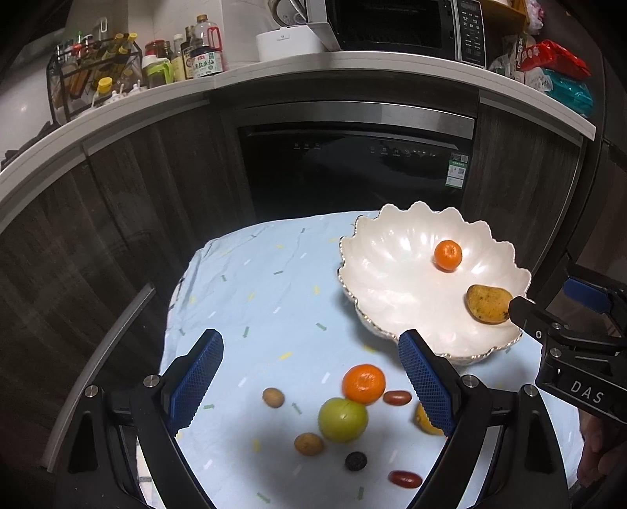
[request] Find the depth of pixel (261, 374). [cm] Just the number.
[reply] 26
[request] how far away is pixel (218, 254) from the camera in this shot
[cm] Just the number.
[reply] 42
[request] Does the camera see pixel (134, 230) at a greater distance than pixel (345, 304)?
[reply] yes
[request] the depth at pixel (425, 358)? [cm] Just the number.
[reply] 8
